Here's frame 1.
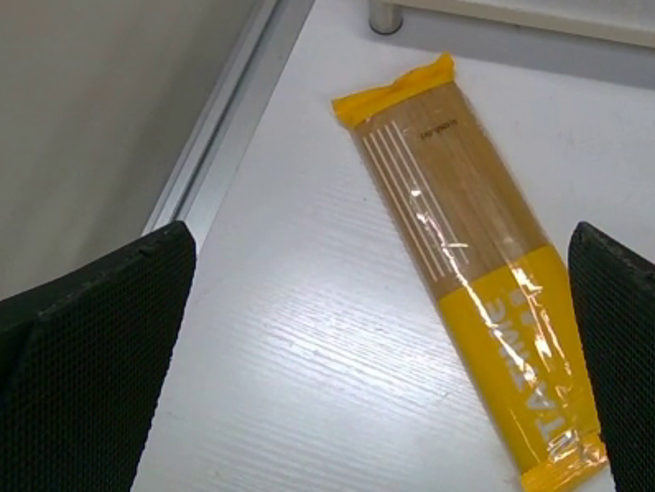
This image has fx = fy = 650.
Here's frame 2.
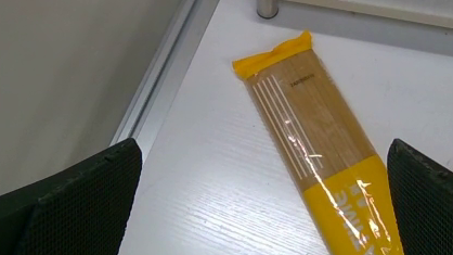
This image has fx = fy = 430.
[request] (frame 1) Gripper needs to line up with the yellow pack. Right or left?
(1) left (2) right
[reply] (2) right
